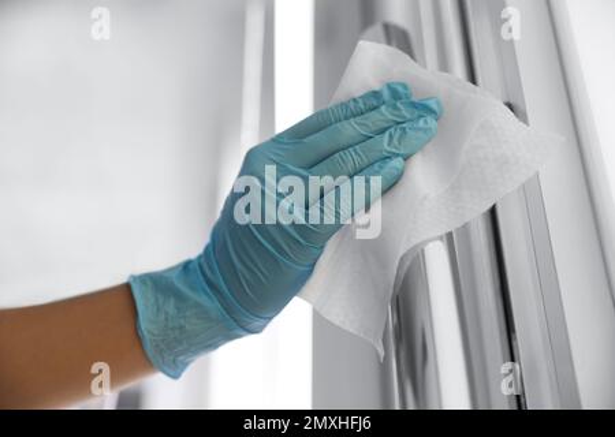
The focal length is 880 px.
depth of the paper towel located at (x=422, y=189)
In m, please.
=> 0.476
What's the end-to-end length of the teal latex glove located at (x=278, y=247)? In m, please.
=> 0.232
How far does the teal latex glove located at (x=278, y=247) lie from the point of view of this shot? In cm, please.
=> 53.7
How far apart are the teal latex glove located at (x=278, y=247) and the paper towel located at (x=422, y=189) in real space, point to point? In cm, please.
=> 10.7
